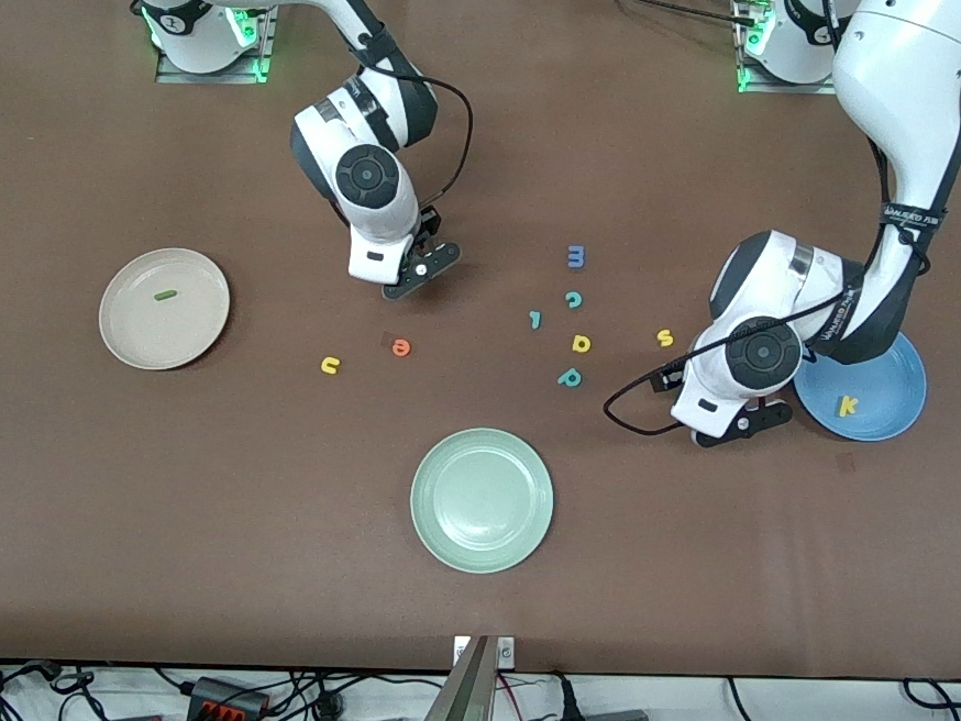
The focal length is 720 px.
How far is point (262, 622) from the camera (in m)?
0.978
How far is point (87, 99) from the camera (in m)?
1.254
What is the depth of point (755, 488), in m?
1.034
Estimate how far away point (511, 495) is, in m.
1.031
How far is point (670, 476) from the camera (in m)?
1.042
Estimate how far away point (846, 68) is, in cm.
66.0
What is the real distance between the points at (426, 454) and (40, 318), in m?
0.650
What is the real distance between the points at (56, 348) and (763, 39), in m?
1.257
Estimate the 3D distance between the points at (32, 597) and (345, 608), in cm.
43.0
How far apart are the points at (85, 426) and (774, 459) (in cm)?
101.7
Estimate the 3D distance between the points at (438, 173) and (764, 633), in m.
0.851
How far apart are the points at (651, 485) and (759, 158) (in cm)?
58.2
